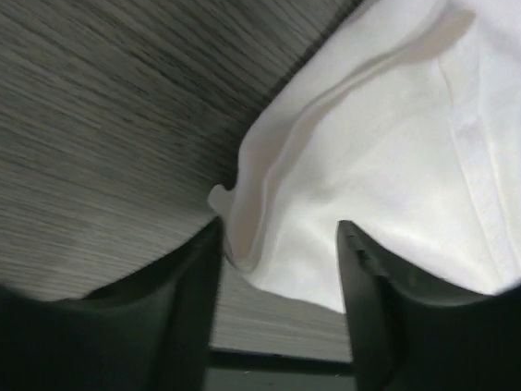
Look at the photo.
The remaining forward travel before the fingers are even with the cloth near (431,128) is 4.1 centimetres.
